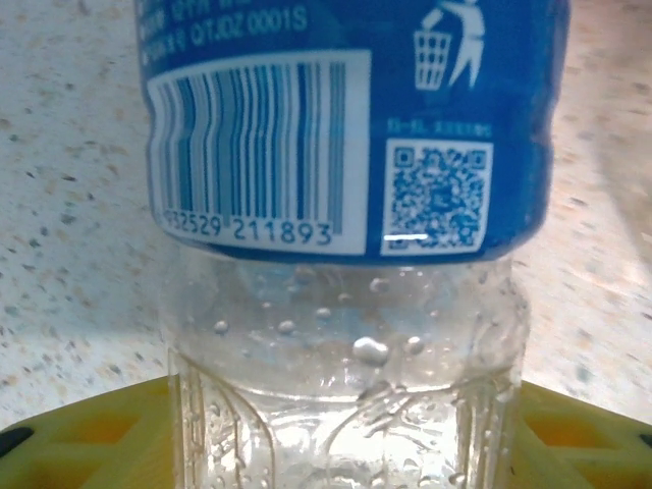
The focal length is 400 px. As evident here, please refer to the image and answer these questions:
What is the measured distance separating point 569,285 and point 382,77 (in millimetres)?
94

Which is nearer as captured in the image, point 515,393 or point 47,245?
point 515,393

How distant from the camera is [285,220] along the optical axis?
2.56 inches

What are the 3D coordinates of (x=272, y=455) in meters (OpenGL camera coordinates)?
(-0.009, -0.034, -0.063)

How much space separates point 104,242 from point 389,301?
0.292ft

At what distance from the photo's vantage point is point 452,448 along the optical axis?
0.215 feet

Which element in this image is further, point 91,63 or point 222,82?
point 91,63

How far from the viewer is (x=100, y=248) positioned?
0.115m

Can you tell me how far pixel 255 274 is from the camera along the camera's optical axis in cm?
6.9

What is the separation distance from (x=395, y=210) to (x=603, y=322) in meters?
0.096

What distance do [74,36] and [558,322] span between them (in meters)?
0.163

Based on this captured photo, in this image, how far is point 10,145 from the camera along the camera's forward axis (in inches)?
4.37

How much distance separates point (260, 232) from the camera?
66mm

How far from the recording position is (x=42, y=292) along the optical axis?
0.116 metres

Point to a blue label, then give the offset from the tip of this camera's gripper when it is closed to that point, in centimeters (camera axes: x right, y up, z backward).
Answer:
(346, 132), offset (0.2, 5.2, 3.0)

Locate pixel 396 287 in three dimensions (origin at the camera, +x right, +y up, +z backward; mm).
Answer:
(12, -8, -70)

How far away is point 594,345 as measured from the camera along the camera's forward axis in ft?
0.399

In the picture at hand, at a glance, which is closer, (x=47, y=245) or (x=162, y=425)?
(x=162, y=425)
